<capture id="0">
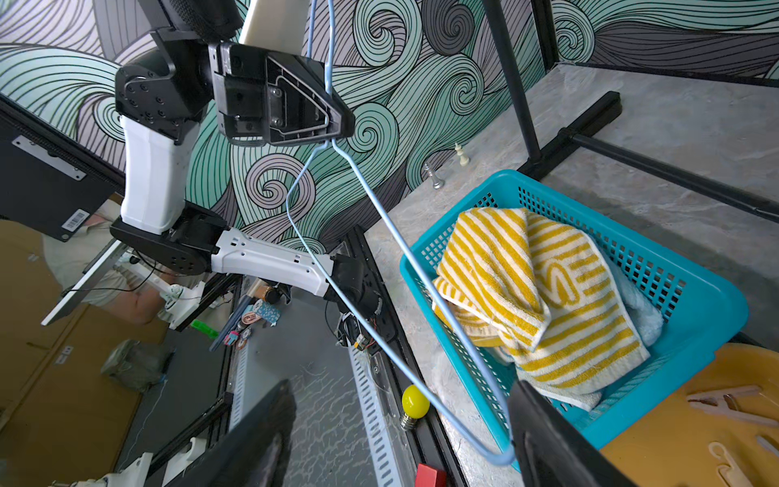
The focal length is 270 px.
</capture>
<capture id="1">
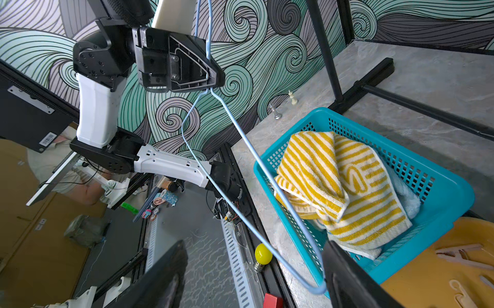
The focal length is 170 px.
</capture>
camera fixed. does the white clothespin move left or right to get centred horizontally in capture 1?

Left

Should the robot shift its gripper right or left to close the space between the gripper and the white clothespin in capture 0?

Right

